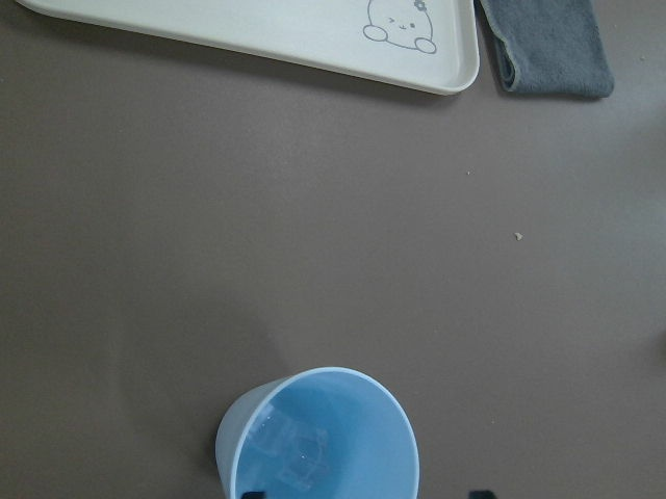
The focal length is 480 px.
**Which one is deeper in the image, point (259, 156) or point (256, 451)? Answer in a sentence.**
When point (256, 451) and point (259, 156) are compared by camera distance, the farther is point (259, 156).

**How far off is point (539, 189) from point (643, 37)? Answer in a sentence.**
Measured in 3D, the distance from point (643, 37) to point (539, 189) is 23.9 centimetres.

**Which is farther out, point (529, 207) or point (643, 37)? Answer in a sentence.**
Between point (529, 207) and point (643, 37), the one lying at greater depth is point (643, 37).

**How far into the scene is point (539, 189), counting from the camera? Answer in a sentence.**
Along the camera's viewing axis, point (539, 189) is 37.0 centimetres out.

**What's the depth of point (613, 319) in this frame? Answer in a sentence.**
From where the picture was taken, point (613, 319) is about 37.3 centimetres away.

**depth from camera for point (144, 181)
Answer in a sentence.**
In this image, the depth of point (144, 181) is roughly 25.5 centimetres.

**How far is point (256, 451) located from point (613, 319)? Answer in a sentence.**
A straight line from point (256, 451) to point (613, 319) would be 29.0 centimetres long.

